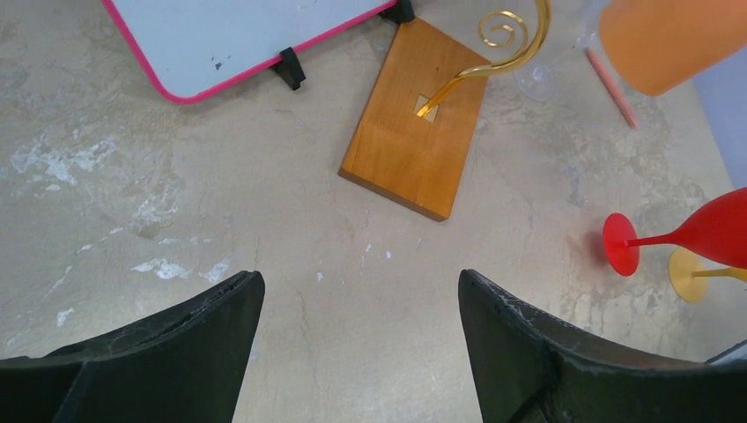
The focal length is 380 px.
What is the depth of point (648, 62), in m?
0.261
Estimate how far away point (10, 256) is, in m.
0.271
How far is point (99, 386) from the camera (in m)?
0.061
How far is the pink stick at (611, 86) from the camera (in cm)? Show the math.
Real size ≈ 13.6 cm
Endpoints: (587, 47), (636, 126)
Apparent size = √((636 − 587)² + (126 − 47)²) = 93 px
Depth = focal length × real size ÷ apparent size = 380 × 13.6 ÷ 93 = 55.6 cm
